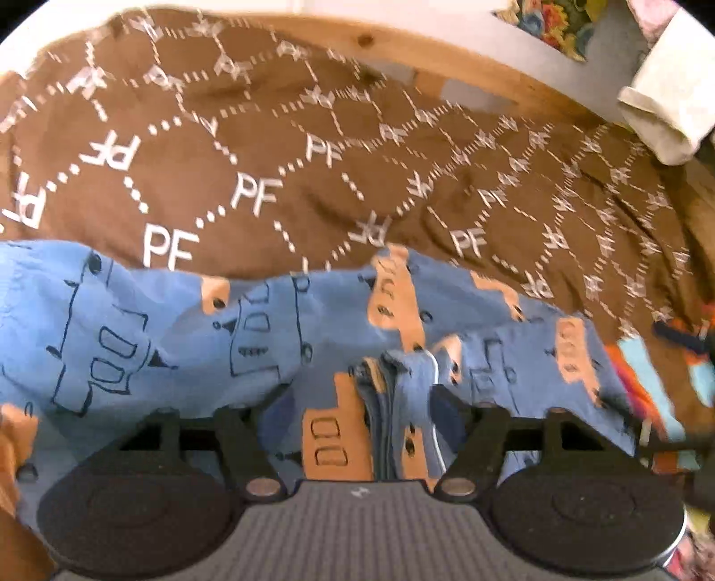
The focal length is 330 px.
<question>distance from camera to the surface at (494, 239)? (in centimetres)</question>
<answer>Approx. 29.0 centimetres.</answer>
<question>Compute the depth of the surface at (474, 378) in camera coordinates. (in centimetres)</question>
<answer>Approx. 20.5 centimetres.</answer>
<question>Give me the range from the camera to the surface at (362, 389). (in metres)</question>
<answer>Approx. 0.180 metres.</answer>
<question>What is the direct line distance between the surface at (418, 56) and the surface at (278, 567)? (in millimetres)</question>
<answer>Approx. 530 millimetres.</answer>
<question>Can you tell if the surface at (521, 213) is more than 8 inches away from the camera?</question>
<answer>Yes.</answer>
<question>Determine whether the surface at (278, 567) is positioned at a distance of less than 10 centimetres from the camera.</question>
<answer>Yes.</answer>
